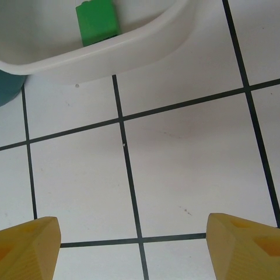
Reaching the white tray near 139,41 means the fingers travel 0.2 in right, 2.6 in up and 2.9 in forward.
